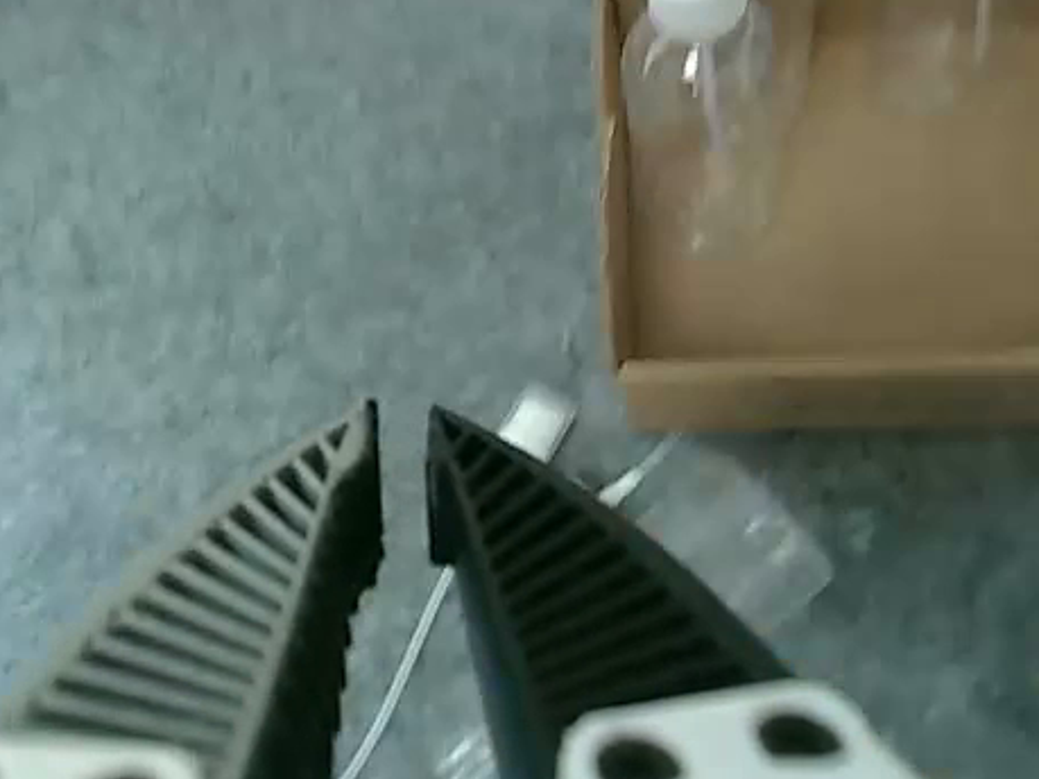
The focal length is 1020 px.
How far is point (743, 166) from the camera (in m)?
0.310
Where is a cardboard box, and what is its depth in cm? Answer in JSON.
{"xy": [983, 261], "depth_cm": 31.4}
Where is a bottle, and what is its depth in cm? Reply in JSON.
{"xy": [700, 96], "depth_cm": 26.9}
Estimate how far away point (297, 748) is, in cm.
8.7
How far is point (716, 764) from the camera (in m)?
0.070
